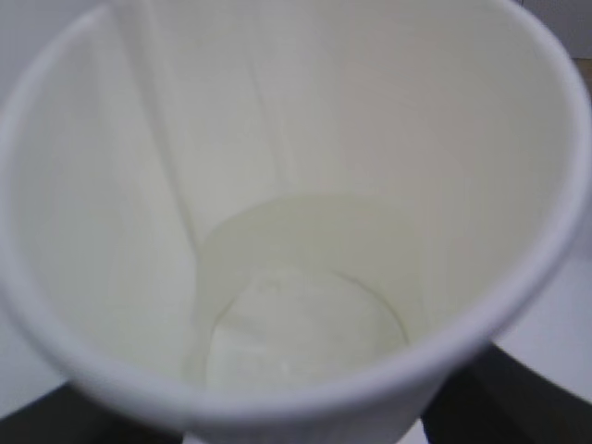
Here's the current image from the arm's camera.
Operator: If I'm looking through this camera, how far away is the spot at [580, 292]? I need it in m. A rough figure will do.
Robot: Approximately 0.29m.
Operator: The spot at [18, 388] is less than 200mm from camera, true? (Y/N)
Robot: N.
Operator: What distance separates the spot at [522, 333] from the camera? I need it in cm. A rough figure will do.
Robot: Approximately 28cm.
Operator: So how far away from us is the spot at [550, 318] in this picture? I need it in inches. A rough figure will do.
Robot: Approximately 11in.
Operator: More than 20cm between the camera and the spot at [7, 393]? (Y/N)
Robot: Y.
